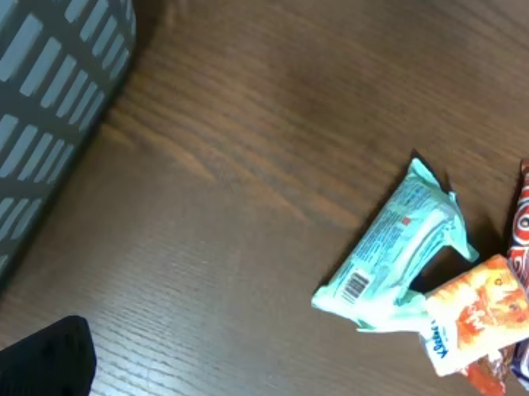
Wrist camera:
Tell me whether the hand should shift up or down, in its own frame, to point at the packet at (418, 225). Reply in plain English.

It's down.

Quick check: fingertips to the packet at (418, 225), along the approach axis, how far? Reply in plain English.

19.8 centimetres ahead.

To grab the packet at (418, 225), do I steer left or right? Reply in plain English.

I'd say right.

